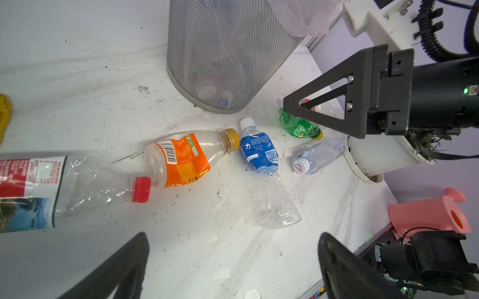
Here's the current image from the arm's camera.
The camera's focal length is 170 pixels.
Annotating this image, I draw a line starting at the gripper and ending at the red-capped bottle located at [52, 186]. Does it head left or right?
Left.

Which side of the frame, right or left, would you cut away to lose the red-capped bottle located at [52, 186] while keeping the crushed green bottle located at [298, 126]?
Left.

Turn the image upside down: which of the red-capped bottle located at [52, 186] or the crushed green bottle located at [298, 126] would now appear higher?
The red-capped bottle.

